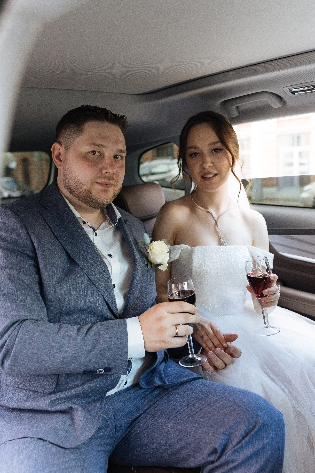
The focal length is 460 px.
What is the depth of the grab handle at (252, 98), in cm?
146.0
